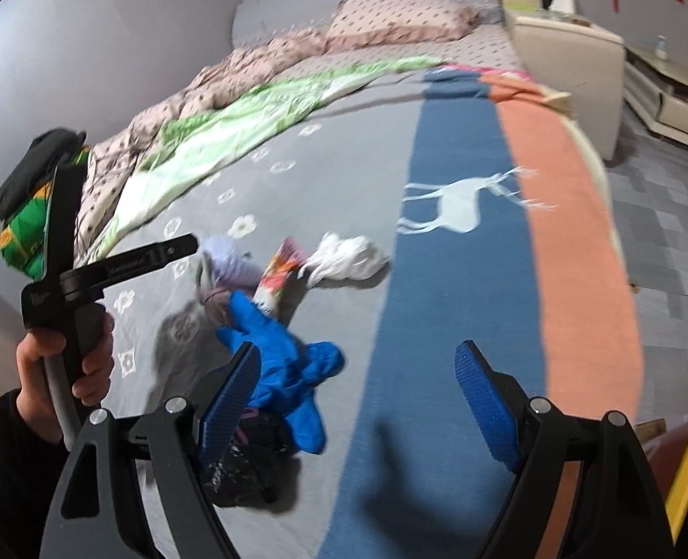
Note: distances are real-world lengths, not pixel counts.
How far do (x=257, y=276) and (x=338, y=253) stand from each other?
0.327 ft

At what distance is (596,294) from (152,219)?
74.0 centimetres

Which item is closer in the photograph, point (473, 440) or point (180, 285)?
point (473, 440)

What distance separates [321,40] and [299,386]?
1.770 m

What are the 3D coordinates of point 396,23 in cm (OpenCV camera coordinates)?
(24.0, -125.5, 104.5)

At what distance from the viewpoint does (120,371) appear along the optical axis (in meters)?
0.298

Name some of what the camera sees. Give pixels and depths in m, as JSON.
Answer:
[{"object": "colourful wrapper", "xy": [278, 275], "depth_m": 0.276}, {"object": "dark crumpled bag", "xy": [246, 464], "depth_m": 0.148}, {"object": "blue glove", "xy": [279, 359], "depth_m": 0.209}]

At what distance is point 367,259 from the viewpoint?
25.2 cm

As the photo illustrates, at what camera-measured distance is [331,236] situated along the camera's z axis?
0.297 metres

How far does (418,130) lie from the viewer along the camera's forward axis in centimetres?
40.0

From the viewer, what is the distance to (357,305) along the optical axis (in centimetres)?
25.7

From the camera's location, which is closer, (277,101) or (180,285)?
(180,285)

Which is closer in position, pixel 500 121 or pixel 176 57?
pixel 500 121

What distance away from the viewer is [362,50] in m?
1.151

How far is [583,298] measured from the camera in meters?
0.185

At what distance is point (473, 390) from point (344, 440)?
0.443 ft

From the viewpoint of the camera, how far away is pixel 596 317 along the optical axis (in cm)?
17.4

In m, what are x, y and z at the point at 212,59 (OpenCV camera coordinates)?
(-1.057, -1.682, 1.681)
